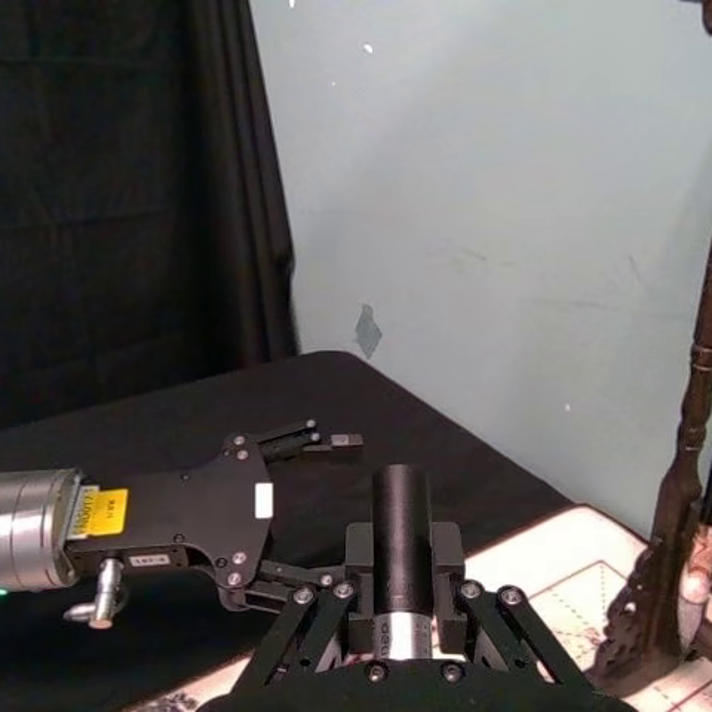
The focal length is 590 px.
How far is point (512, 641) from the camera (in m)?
0.13
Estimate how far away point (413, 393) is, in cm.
68.9
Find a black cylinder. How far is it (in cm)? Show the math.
Location: (402, 536)
Endpoints: (374, 562), (432, 562)
Apparent size = 432 − 374 = 58 px
Real size ≈ 1.5 cm
Distance from the camera = focal length × real size / apparent size = 590 × 1.5 / 58 = 15.3 cm
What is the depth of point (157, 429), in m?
0.64
